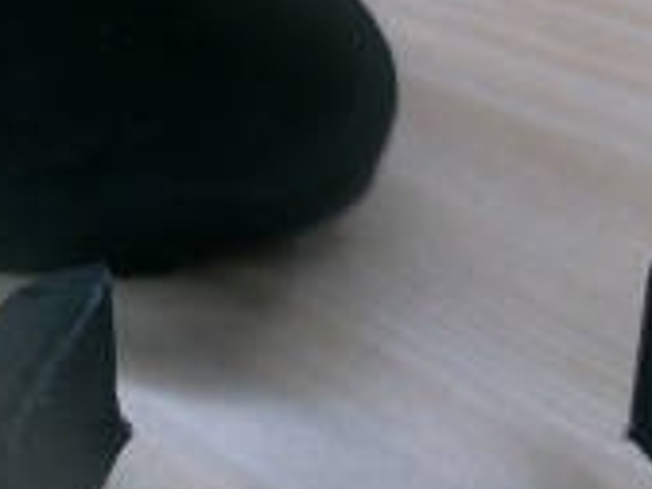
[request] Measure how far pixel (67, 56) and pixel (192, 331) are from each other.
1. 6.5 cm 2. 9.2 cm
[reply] 1
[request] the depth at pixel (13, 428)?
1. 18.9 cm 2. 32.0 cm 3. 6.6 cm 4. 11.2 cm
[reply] 3
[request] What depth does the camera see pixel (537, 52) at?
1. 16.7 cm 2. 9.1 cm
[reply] 1
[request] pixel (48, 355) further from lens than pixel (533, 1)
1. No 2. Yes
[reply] 1
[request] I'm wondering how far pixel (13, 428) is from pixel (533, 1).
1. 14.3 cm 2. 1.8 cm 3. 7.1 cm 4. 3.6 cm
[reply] 1
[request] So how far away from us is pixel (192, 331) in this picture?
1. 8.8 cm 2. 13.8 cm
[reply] 2
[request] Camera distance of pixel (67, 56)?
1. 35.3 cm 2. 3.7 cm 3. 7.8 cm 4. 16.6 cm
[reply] 4
